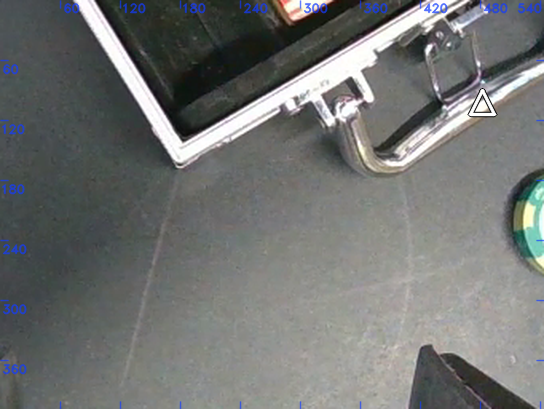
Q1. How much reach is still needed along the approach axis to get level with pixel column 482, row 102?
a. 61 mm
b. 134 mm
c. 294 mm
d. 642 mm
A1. b.

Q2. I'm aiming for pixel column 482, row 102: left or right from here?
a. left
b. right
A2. b.

